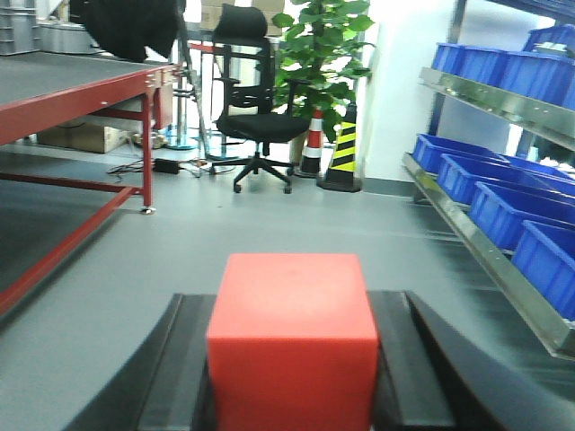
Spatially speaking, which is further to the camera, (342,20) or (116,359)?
(342,20)

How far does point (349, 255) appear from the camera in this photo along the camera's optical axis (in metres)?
0.11

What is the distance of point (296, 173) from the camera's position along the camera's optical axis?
3390 millimetres

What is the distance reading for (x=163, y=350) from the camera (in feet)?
0.28

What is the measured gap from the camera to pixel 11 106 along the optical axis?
127.9 centimetres

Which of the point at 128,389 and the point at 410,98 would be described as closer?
the point at 128,389

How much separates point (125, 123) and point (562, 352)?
2.13 meters

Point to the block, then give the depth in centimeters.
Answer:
[292,331], 8.2 centimeters

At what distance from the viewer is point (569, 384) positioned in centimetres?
154.3

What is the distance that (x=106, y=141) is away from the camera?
3.44m

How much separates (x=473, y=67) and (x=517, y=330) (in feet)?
3.87

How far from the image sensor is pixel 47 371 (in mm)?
1373

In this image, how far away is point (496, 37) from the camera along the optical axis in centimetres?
270.0

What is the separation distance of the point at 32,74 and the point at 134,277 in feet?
3.03

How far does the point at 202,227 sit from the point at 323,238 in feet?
2.17

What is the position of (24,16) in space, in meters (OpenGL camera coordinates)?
(-1.380, 0.966, -2.352)

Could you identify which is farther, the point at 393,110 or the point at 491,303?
the point at 393,110

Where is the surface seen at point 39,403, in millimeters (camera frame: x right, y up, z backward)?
(-698, -578, -1257)
